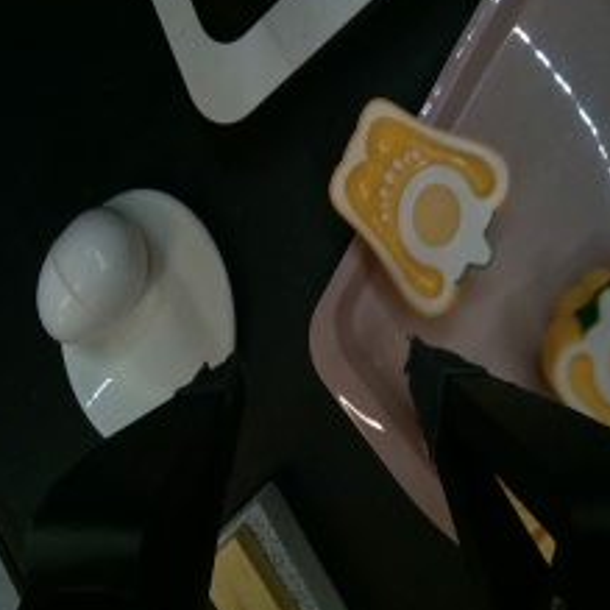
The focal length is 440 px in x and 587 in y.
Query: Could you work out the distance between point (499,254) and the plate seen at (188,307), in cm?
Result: Roughly 13.6cm.
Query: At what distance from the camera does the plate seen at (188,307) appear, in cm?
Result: Approximately 20.5cm.
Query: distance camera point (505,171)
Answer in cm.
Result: It's 14.6cm away.
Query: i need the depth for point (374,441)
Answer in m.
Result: The camera is 0.183m from point (374,441).
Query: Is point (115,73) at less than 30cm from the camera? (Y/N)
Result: Y
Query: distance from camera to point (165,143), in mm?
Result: Roughly 215mm.
